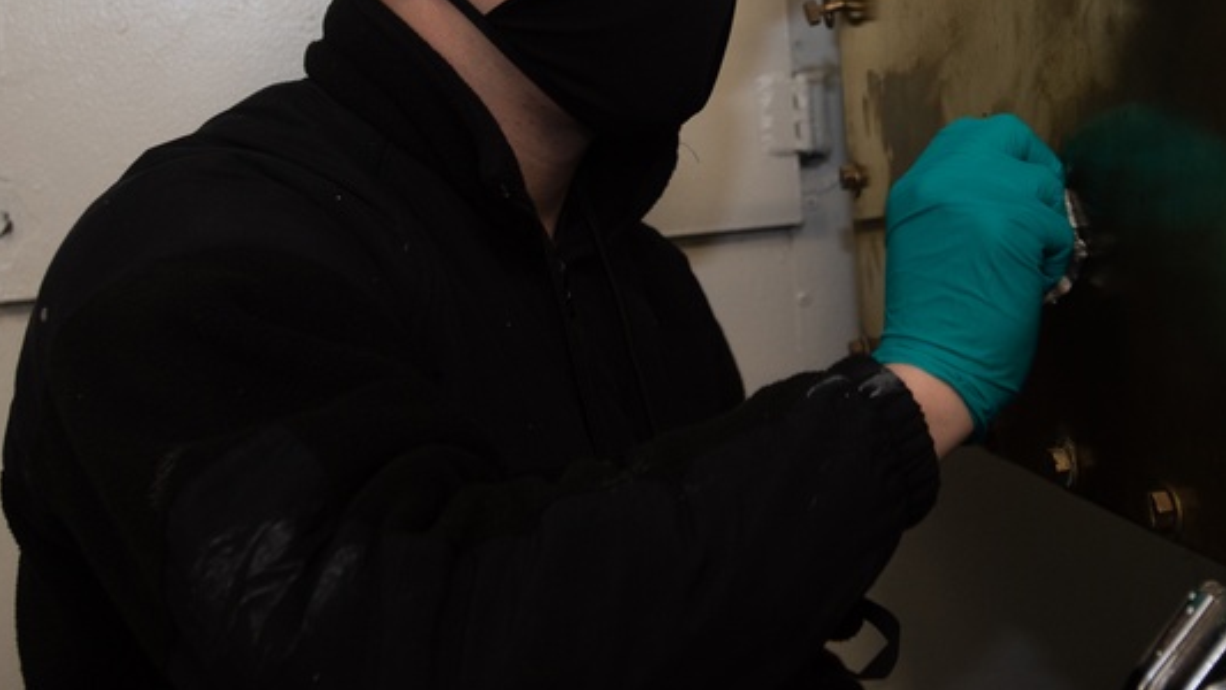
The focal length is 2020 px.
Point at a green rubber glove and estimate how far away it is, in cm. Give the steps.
Position in the image: (974, 258)
Opposite edges: (974, 426), (997, 116)
Size in the image = √((997 - 974)² + (426 - 116)²) = 311 px
Physical size ≈ 15.0 cm
Distance from the camera = focal length · physical size / size in the image = 2020 · 15.0 / 311 = 97.4 cm
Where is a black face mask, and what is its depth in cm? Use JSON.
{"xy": [615, 21], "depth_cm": 99.0}
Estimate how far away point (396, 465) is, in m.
0.817
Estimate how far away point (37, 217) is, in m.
1.228
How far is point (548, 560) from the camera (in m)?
0.808
